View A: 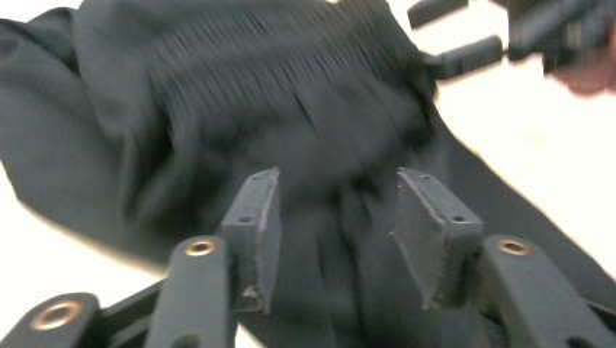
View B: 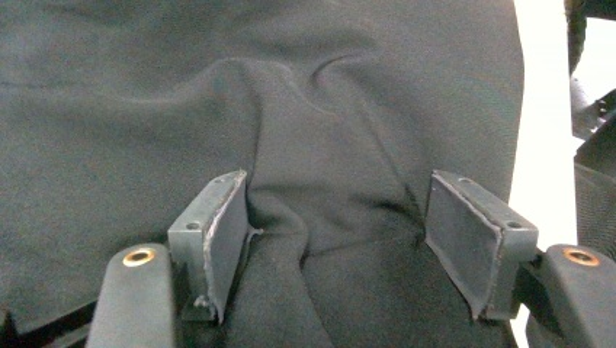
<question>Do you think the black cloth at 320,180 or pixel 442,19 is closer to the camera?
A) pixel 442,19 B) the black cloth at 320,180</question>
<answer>B)</answer>
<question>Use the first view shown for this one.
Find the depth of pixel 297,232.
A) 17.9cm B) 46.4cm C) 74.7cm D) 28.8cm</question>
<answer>A)</answer>
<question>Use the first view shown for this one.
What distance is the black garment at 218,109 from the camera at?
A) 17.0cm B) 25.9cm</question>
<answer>A)</answer>
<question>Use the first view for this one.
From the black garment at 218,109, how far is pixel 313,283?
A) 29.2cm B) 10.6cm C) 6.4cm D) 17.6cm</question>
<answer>B)</answer>
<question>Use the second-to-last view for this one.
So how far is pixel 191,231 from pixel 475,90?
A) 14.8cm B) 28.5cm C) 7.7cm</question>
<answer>B)</answer>
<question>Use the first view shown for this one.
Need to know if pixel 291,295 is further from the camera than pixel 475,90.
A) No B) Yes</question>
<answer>A)</answer>
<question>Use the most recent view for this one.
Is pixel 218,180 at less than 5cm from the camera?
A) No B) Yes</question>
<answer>A)</answer>
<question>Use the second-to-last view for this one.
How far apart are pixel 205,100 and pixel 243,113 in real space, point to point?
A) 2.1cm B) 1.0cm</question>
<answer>A)</answer>
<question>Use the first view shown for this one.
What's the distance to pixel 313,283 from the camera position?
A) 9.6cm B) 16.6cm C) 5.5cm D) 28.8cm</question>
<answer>B)</answer>
